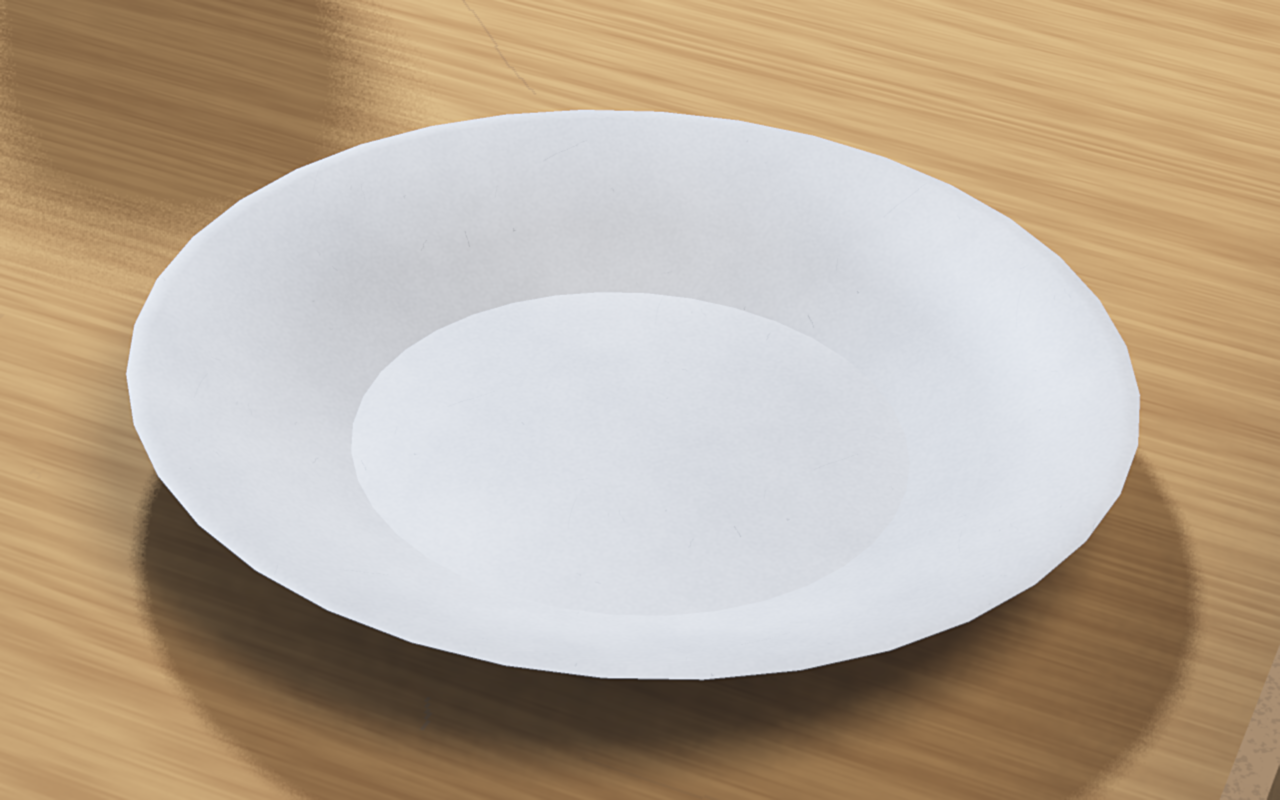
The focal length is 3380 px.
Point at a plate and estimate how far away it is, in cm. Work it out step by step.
Location: (633, 394)
Edges: (128, 382), (1138, 407)
Apparent size = √((1138 - 128)² + (407 - 382)²) = 1010 px
True size ≈ 16.3 cm
Distance = focal length × true size / apparent size = 3380 × 16.3 / 1010 = 54.5 cm
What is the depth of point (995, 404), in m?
0.563
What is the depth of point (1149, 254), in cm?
62.6
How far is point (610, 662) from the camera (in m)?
0.488
